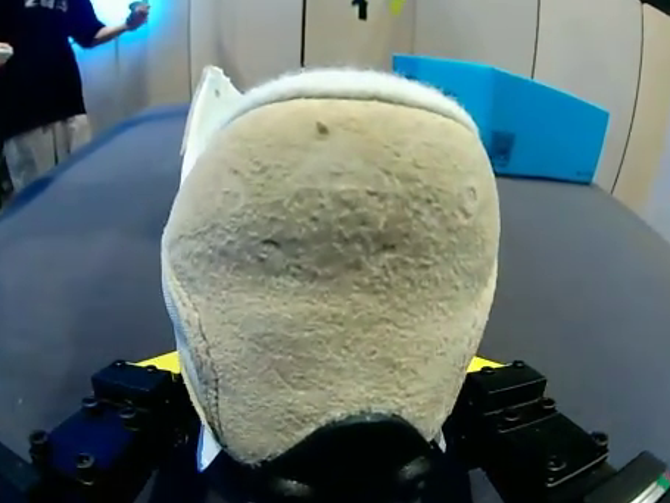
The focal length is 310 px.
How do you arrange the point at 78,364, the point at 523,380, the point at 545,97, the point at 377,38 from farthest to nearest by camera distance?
the point at 377,38 → the point at 545,97 → the point at 78,364 → the point at 523,380

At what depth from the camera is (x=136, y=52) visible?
4.306 feet

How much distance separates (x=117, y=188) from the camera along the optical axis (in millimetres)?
275

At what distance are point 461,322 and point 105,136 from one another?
68.8cm

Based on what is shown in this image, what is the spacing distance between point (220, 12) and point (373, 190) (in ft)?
6.297

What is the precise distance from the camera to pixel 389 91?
0.044 m

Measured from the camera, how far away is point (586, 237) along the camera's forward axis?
25.5 cm

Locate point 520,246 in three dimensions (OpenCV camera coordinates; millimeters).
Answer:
(159, -3, 232)

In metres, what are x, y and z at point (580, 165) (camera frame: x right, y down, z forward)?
(0.420, -0.138, 0.388)

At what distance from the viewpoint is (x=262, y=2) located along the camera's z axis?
1196mm

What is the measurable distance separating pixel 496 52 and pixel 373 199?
208.9 cm

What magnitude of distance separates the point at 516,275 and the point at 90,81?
224.0cm

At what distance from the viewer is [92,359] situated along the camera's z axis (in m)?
0.116

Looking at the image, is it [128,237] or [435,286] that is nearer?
[435,286]

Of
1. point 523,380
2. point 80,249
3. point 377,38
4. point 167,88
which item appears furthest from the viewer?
point 167,88

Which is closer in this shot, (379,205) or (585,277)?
(379,205)

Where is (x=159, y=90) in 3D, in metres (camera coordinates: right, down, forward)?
(-1.093, -1.002, 1.523)

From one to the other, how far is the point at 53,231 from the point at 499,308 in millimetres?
371

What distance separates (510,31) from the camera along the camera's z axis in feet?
4.332

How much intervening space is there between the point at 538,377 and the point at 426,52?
77.76 inches

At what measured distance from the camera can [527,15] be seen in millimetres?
1218

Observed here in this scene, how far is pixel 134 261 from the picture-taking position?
0.183 m

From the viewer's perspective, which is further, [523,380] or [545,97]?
[545,97]
